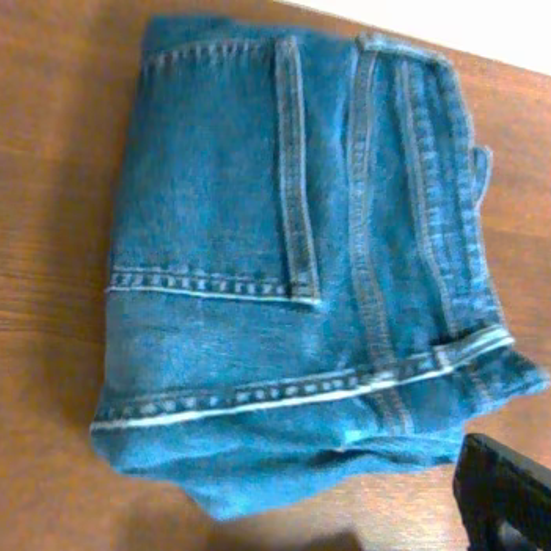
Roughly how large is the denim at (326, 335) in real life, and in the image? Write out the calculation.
Actual size ~ 26.0 cm
Endpoints: (310, 495), (357, 39)
Size in the image = sqrt((357 - 310)**2 + (495 - 39)**2) = 458 px
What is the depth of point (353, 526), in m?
0.29
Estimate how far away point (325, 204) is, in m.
0.27
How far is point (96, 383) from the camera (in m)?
0.27
